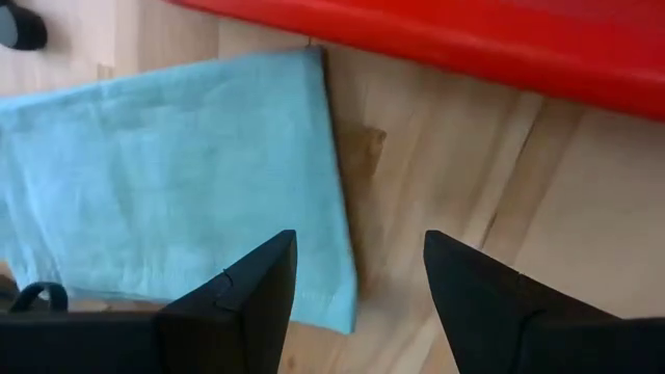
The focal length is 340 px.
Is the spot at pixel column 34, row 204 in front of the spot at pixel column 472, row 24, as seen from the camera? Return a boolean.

false

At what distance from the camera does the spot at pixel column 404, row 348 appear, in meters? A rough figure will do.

Close to 0.16m.

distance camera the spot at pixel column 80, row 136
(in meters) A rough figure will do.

0.18m or so.

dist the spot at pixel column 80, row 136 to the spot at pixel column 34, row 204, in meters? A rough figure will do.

It comes to 0.06m.

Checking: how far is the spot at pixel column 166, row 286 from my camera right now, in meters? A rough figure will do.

Roughly 0.18m from the viewpoint.

